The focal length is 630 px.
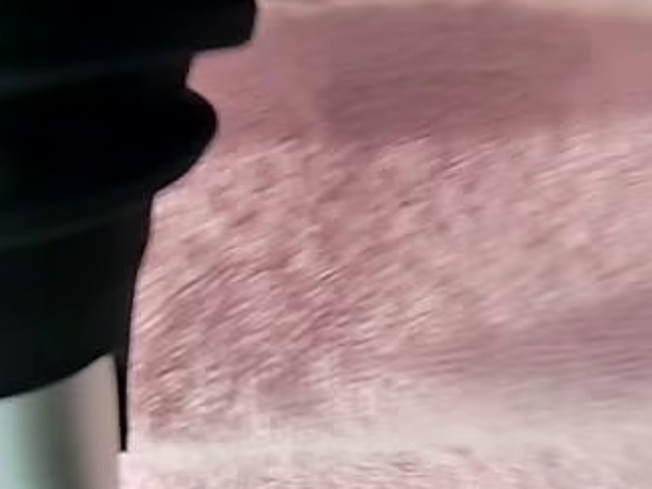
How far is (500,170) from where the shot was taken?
12.6 centimetres

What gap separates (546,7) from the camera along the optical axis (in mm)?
124

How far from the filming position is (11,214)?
0.209 ft

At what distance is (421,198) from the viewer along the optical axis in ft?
0.40

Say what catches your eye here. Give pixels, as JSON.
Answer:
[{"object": "towel", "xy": [562, 272]}]

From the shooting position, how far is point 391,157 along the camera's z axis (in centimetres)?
12.4

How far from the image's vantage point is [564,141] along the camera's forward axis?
0.14 meters

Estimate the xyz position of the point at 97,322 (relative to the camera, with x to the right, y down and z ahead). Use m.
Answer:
(-0.027, 0.009, 0.078)

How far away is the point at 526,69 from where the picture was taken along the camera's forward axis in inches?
4.98

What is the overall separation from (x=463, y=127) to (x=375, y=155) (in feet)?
0.06

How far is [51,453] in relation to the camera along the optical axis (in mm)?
77

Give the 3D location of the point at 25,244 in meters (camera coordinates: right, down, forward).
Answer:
(-0.030, 0.000, 0.066)
